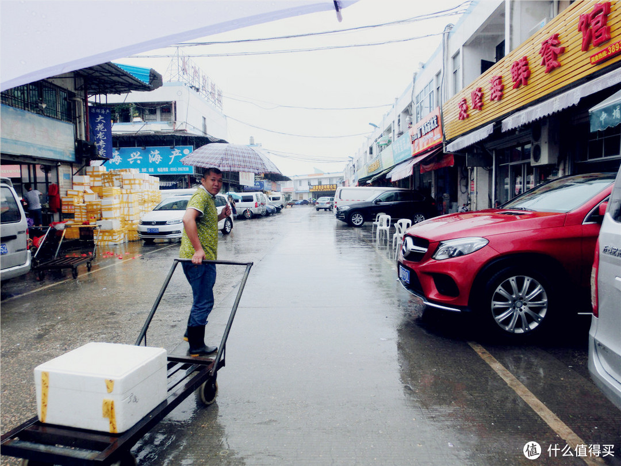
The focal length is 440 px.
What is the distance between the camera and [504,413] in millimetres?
3119

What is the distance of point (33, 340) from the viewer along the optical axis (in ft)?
15.9

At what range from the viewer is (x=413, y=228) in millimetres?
5570

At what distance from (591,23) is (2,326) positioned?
968 cm

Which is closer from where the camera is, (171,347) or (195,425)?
(195,425)

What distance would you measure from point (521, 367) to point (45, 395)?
3670mm

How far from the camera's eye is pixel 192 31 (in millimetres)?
2191

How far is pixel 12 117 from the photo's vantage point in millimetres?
12469

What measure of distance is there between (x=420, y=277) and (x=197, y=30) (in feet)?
11.7

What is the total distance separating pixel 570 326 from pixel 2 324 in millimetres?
6864

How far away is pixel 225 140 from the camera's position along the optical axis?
143 ft

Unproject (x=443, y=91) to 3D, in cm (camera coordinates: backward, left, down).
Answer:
(-1745, -529, -563)

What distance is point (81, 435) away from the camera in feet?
7.64

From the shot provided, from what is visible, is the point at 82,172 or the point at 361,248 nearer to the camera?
the point at 361,248

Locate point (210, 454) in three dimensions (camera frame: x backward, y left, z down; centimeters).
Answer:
(-267, 61, 136)

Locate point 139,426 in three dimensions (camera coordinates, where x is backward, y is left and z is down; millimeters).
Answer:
(-2424, 948, 1072)

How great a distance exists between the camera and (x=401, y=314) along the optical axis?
222 inches

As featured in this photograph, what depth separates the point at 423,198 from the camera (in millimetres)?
20281

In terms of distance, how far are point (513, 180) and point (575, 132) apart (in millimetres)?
3541

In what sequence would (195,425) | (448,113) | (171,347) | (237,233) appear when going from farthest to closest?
(237,233) > (448,113) > (171,347) > (195,425)

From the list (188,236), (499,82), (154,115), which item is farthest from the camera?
(154,115)

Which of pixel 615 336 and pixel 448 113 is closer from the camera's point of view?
pixel 615 336

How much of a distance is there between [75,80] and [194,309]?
1608cm
